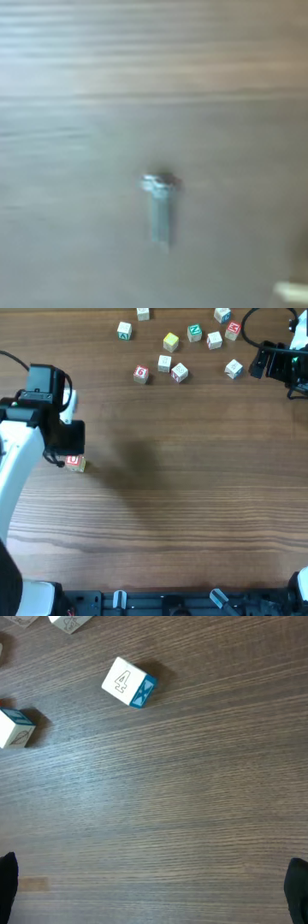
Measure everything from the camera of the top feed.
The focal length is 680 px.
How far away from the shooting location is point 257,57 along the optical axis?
0.20m

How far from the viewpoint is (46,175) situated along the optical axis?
22.1cm

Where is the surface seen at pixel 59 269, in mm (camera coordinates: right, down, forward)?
(-28, 36, 223)

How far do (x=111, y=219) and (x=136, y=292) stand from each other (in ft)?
0.08

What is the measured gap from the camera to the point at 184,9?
0.21 m

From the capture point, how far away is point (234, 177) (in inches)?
8.12

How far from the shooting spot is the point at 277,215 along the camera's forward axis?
203 mm

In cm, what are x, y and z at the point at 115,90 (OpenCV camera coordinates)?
(-1.0, -1.8, 21.4)

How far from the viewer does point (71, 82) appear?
21.7 centimetres

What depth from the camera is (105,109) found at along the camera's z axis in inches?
8.46

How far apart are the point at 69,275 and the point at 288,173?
0.08 metres

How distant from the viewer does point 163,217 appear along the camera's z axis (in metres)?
0.21

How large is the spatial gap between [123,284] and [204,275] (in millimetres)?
26

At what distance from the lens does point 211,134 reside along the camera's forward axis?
0.21m

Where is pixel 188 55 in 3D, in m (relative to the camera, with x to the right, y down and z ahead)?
(0.011, -0.029, 0.208)
